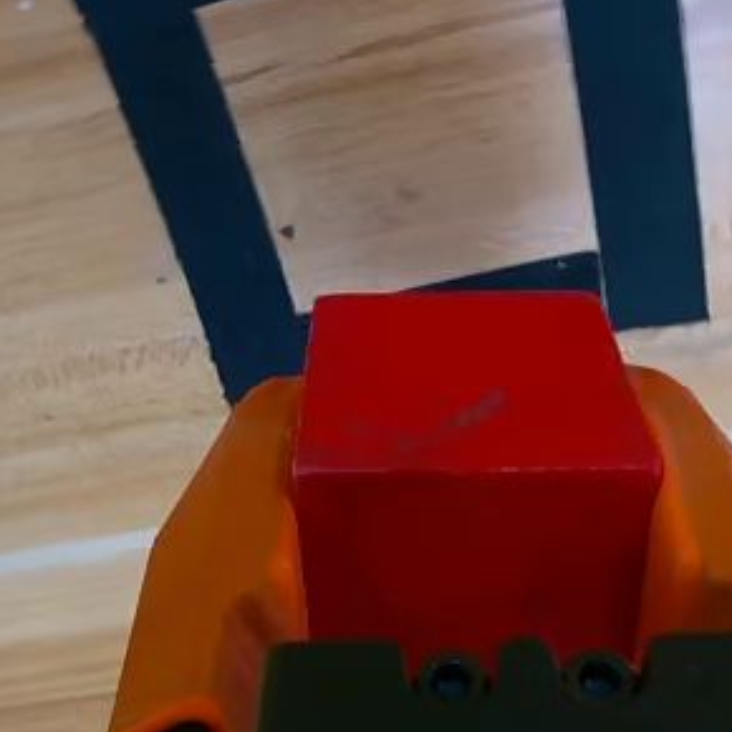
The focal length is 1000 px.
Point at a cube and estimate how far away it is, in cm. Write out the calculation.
Location: (473, 460)
Endpoints: (294, 479), (662, 479)
Span in pixels = 662 - 294 = 368 px
Physical span ~ 3.9 cm
Depth = focal length * physical span / span in pixels = 1000 * 3.9 / 368 = 10.6 cm
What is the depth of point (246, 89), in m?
0.180
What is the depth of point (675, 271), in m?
0.196
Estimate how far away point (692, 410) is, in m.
0.122
